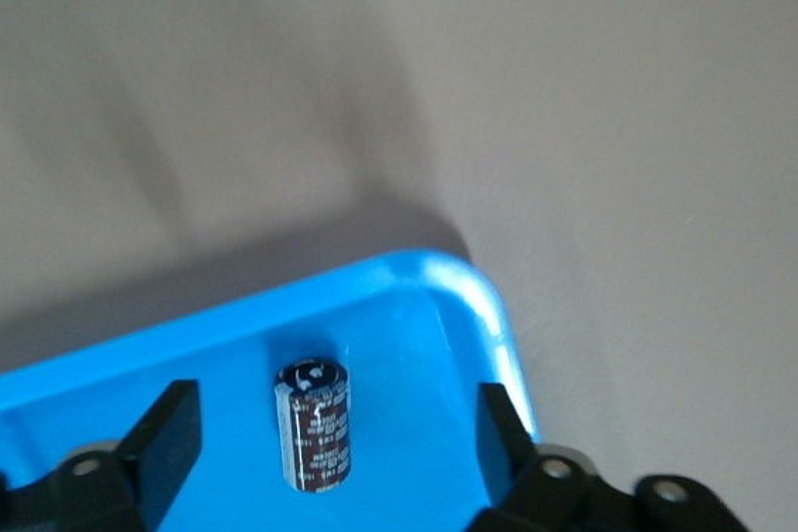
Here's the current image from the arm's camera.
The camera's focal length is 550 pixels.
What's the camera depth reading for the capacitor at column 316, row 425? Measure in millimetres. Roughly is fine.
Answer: 217 millimetres
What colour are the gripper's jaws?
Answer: Black
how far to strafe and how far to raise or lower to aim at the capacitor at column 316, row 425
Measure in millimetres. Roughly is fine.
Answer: 12 millimetres left, 27 millimetres down
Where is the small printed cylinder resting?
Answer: The small cylinder is in the blue tray.
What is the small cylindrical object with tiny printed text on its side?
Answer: A capacitor
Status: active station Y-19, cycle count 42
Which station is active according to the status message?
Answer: Y-19
